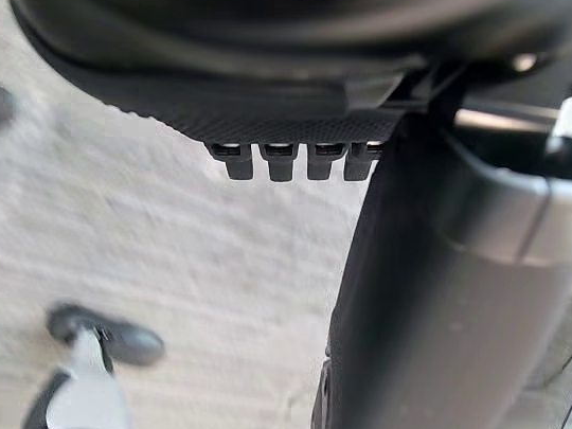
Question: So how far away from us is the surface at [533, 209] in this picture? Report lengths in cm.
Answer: Roughly 4.1 centimeters

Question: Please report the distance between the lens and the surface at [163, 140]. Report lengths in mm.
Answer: Roughly 570 millimeters

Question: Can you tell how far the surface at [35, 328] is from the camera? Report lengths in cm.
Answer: Roughly 51.2 centimeters

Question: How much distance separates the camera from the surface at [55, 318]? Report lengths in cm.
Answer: Roughly 50.9 centimeters

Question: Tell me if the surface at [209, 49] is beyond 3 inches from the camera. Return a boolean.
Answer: False

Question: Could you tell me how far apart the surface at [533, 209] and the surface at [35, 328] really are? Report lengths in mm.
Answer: Roughly 675 millimeters

